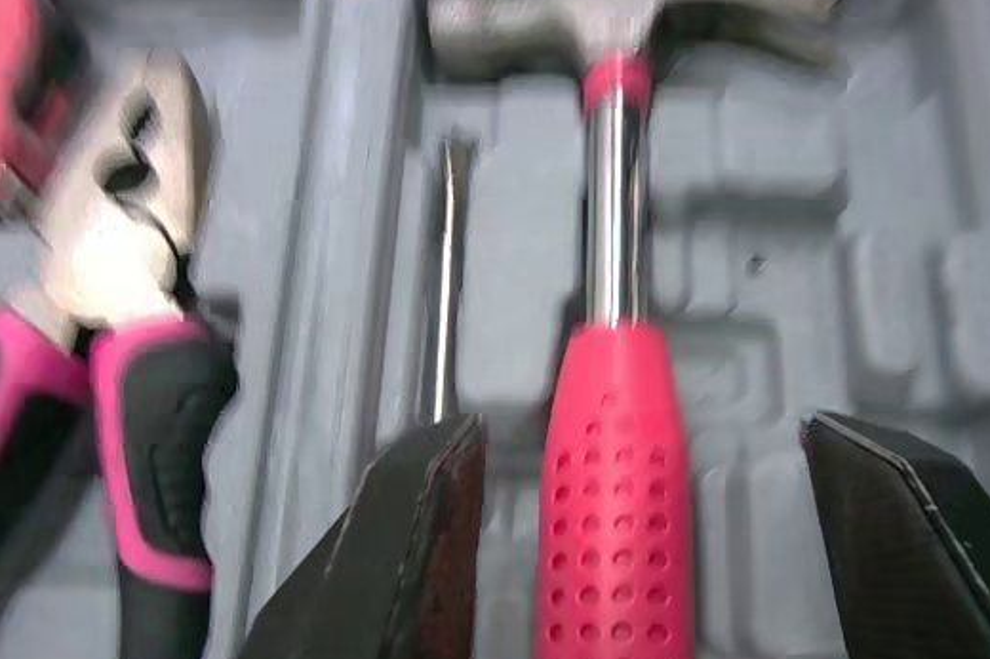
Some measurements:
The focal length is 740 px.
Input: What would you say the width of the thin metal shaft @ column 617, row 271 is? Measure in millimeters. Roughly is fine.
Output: 10mm
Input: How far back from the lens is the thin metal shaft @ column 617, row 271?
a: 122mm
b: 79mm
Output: a
